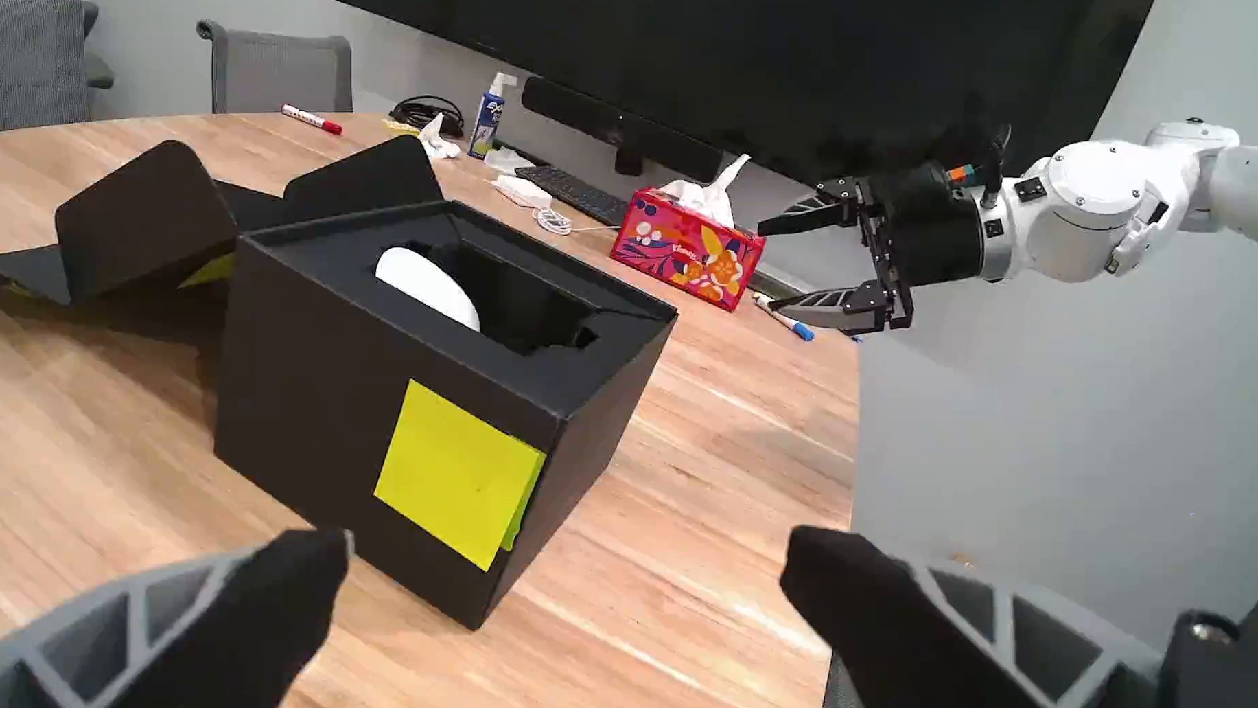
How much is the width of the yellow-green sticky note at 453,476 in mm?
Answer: 83 mm.
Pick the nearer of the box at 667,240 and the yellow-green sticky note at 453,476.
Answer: The yellow-green sticky note.
